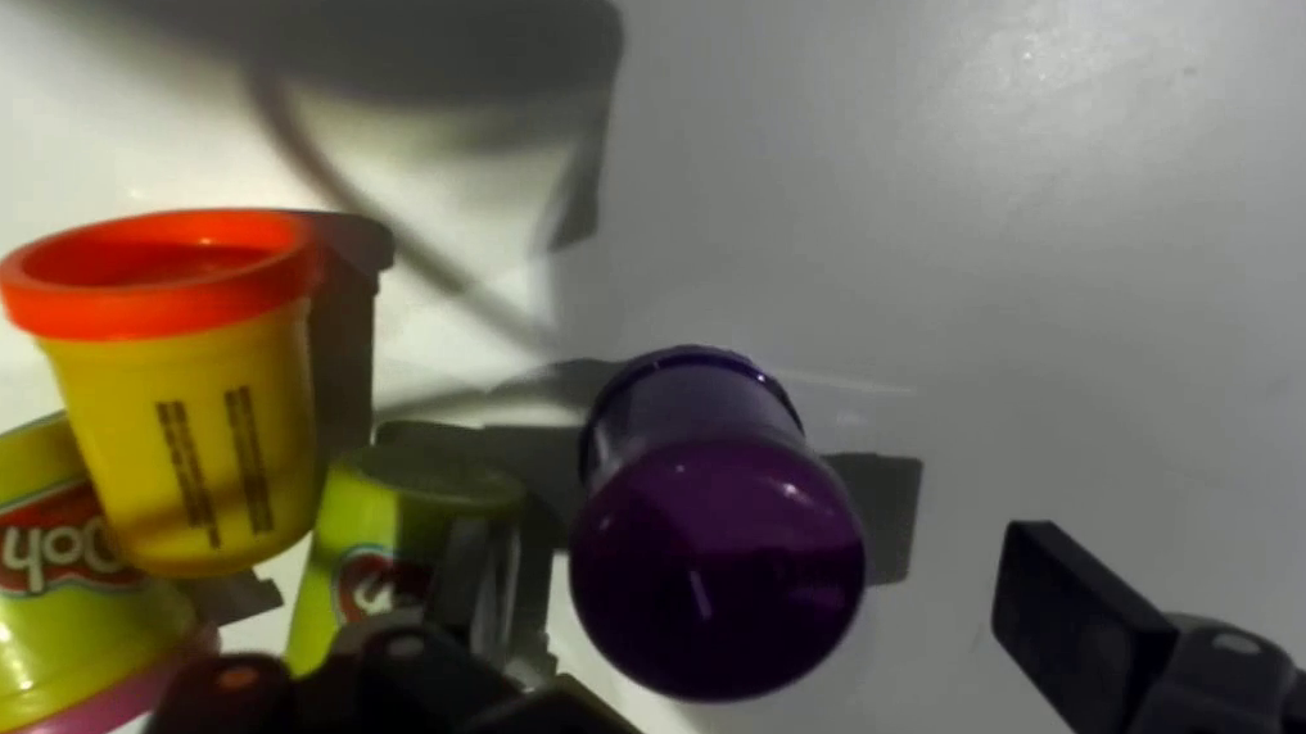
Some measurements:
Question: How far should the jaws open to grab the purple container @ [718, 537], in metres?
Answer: about 0.043 m

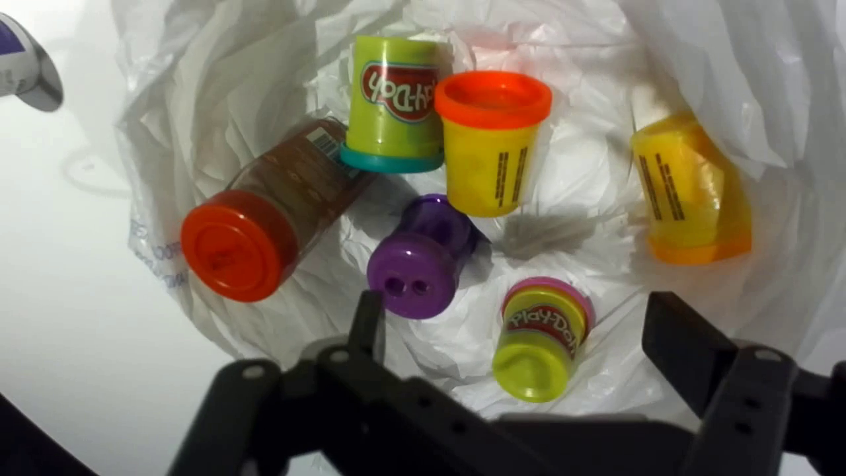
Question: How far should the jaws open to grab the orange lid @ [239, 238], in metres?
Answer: about 0.041 m

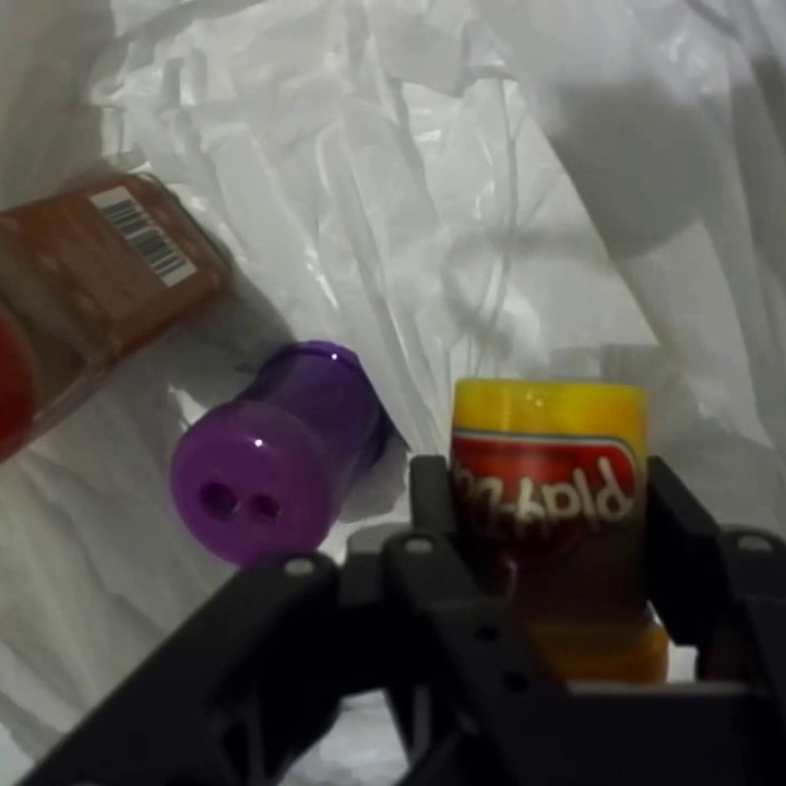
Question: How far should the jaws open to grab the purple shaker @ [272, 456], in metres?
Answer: about 0.039 m

